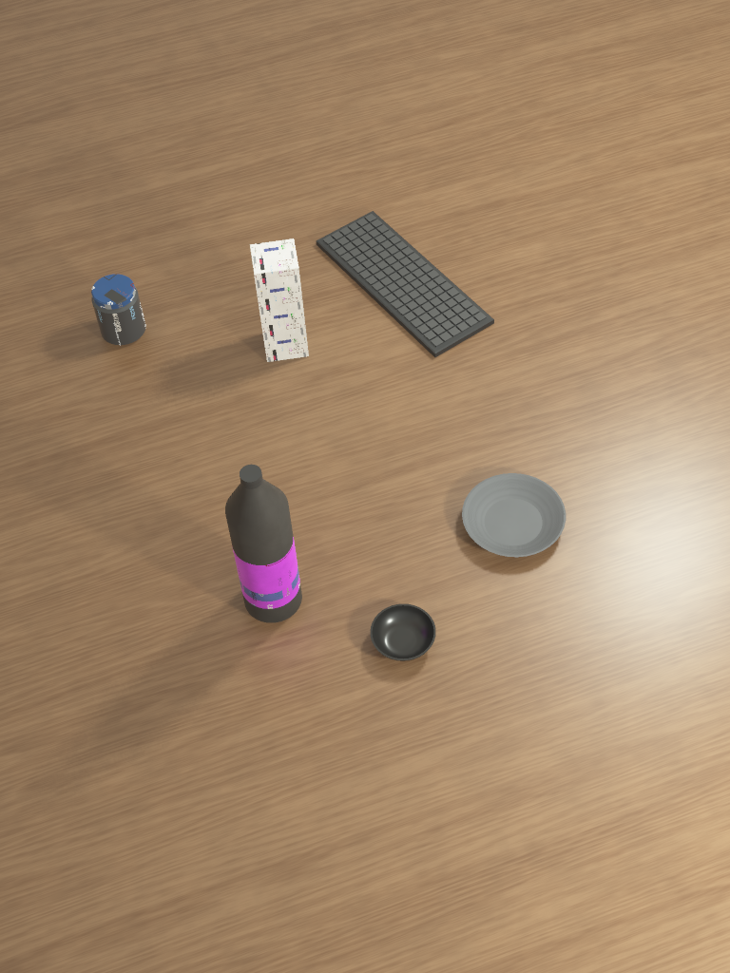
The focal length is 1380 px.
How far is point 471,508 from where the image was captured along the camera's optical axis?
7.053 feet

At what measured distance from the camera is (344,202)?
2.613 metres

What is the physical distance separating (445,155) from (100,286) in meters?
0.754

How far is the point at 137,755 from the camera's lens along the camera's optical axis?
6.360 ft

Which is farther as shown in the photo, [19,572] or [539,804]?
[19,572]

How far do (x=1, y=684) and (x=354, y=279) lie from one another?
95.8 centimetres

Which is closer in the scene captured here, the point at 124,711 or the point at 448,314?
the point at 124,711

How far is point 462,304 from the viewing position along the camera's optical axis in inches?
95.11

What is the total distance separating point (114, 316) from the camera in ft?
7.716

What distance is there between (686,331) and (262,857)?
1162mm

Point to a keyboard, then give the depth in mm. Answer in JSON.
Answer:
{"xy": [405, 283], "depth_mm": 2453}

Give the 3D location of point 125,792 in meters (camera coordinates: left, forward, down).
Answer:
(0.331, 1.905, 0.424)

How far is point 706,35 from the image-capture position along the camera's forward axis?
2.875m

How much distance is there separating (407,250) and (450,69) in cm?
55.8

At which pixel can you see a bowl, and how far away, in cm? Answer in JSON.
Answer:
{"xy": [403, 632], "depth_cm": 203.6}

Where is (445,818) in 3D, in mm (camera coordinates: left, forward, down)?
(-109, 1862, 449)

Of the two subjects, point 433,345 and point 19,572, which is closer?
point 19,572

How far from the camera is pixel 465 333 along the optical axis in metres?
2.379

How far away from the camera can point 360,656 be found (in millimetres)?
2019
